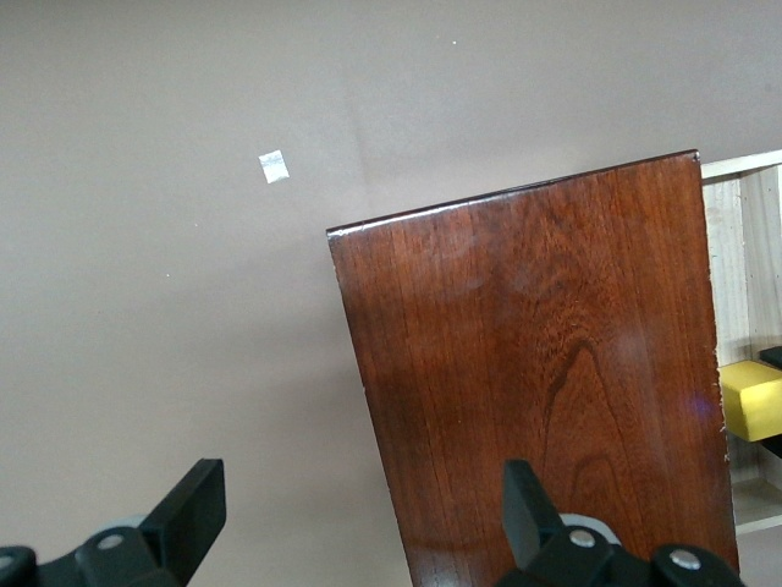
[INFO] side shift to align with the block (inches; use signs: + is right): +12.3
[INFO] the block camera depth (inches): 15.5
